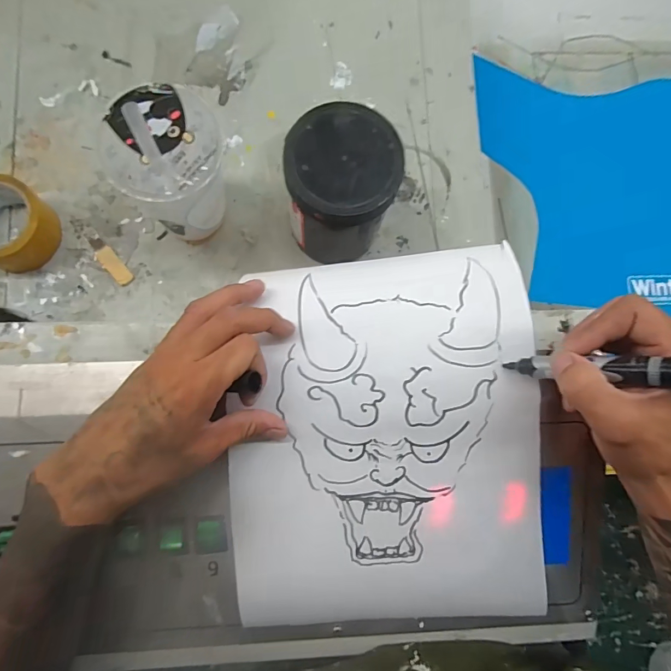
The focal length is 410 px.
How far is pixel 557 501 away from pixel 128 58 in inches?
28.62

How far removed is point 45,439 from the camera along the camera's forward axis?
12.11 inches

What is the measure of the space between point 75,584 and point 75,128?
0.545m

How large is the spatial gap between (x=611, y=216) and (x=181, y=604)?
99.6cm

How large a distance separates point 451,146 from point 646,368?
1.385 ft

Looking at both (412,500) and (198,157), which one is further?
(198,157)

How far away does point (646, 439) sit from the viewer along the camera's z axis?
261 millimetres

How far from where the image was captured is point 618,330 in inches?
11.08

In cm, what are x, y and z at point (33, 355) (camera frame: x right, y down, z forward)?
(-23.3, 1.7, 31.0)

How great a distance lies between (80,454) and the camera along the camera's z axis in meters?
0.241

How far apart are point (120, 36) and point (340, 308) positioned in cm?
54.1

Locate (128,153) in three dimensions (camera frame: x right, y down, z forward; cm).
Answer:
(-19.5, -16.9, 39.6)

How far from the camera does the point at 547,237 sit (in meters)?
0.904

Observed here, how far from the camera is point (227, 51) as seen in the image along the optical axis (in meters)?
0.592

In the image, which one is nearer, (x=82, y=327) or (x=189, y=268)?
(x=82, y=327)

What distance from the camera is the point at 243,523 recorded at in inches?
12.46

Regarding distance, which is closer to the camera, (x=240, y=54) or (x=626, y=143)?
(x=240, y=54)

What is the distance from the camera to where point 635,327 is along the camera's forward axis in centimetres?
27.4

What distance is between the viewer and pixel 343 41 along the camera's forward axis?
609mm

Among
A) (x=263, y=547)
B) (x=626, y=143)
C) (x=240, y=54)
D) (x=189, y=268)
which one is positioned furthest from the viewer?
(x=626, y=143)

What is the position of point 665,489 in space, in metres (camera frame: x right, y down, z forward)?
(0.216, 0.102, 0.274)

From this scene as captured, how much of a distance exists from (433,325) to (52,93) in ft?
1.919

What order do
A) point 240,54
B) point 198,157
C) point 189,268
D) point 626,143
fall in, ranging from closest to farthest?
point 198,157 → point 189,268 → point 240,54 → point 626,143
